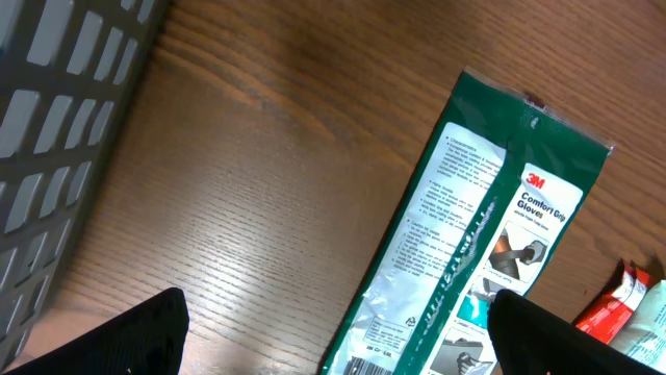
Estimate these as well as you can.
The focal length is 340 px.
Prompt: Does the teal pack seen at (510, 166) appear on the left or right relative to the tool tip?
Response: right

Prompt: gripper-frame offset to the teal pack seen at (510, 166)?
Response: right 5.2 inches, then down 1.0 inches, then forward 6.5 inches

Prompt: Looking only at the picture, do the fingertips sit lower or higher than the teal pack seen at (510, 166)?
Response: lower

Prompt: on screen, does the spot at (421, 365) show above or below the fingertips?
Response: below

